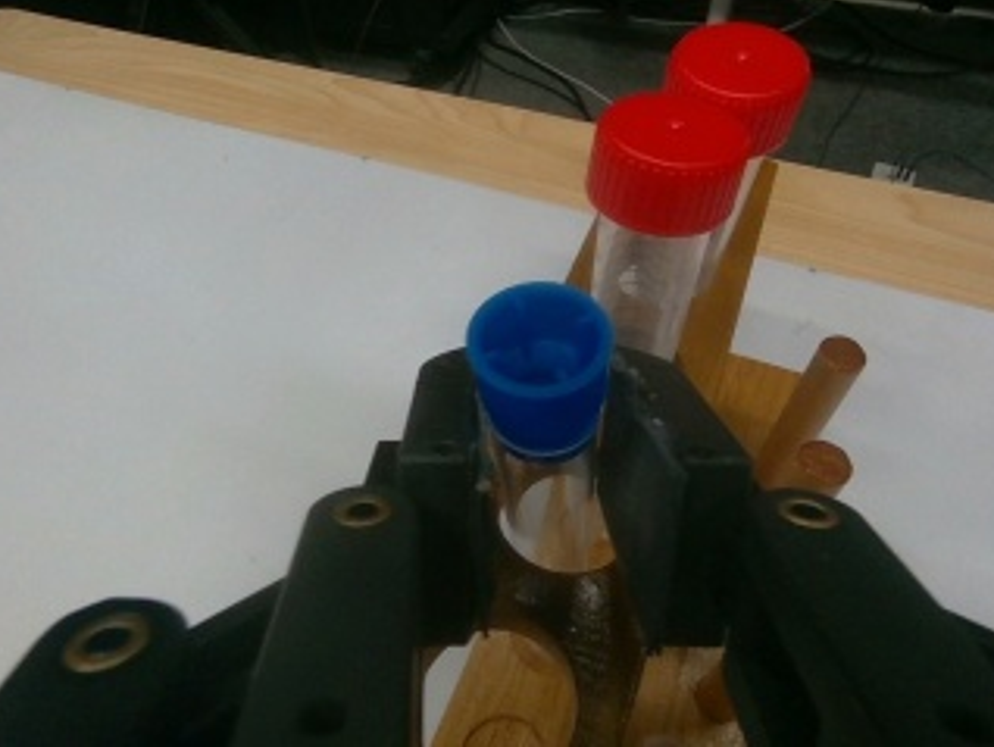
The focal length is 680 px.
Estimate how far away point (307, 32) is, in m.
1.398
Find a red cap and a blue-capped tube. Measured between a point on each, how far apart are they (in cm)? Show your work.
Red cap: at (739, 67), depth ≈ 10.1 cm
Blue-capped tube: at (539, 329), depth ≈ 7.2 cm
Difference in the image plane ≈ 5.3 cm
Depth difference = 10.1 − 7.2 = 2.9 cm
Distance = √(difference in the image plane² + depth difference²) = √(5.3² + 2.9²) = 6.0 cm
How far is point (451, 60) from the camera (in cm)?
158.3
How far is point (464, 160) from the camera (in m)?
0.350
